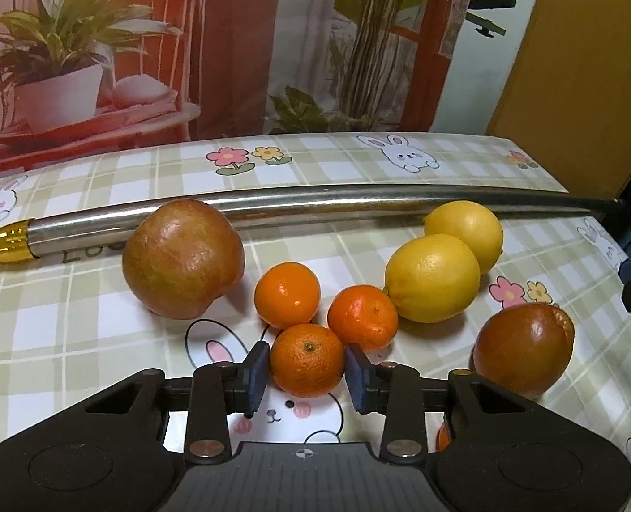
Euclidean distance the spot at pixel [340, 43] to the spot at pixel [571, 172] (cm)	48
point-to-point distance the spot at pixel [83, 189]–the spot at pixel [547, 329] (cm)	37
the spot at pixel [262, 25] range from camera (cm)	41
